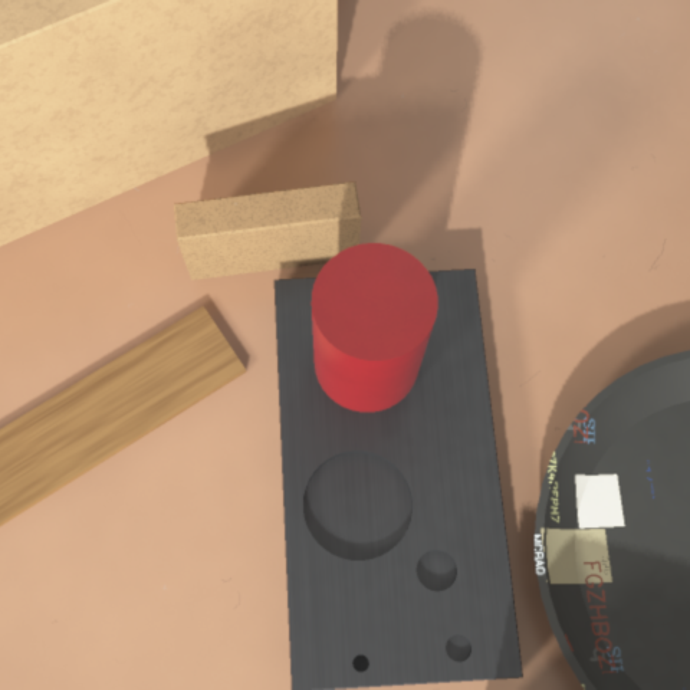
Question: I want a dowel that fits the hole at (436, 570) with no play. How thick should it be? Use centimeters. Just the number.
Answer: 1.5

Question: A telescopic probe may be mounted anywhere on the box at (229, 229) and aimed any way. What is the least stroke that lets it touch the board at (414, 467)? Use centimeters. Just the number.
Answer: 1.0

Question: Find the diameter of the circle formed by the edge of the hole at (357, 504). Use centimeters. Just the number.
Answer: 4.1

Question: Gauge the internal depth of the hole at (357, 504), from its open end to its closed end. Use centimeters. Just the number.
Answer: 0.4

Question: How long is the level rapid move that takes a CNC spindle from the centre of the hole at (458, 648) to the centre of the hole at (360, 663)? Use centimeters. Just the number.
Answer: 3.5

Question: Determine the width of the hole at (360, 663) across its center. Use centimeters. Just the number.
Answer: 0.6

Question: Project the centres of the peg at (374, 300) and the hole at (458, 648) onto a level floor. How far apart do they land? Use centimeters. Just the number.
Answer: 11.2

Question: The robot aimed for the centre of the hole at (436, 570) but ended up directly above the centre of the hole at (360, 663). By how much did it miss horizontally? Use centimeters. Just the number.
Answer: 4.3

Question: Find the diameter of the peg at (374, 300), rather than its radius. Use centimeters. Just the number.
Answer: 4.1

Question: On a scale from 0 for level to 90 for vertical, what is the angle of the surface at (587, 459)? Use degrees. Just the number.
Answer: 36

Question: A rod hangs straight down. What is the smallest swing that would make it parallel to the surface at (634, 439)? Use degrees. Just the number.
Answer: 90

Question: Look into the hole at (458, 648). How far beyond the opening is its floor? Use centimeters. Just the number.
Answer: 0.3

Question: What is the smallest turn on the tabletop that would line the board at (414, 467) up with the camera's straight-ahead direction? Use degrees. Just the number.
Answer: 7

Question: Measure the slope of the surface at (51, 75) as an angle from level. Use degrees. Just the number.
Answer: 90

